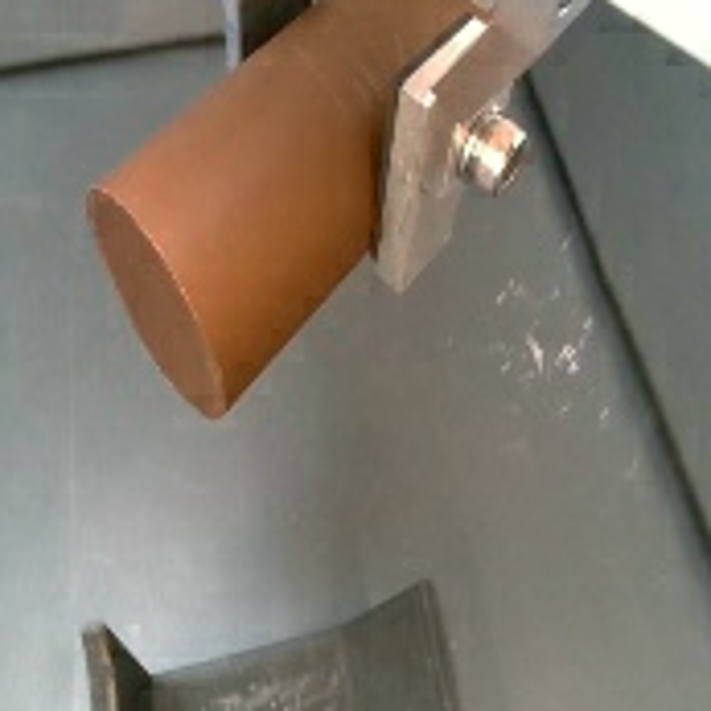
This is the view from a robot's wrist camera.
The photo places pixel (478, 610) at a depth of 25.8 cm.
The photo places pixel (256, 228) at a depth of 11.7 cm.
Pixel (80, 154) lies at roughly 32.2 cm from the camera.
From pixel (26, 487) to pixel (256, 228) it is 19.2 cm.
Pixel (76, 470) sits 26.2 cm from the camera.
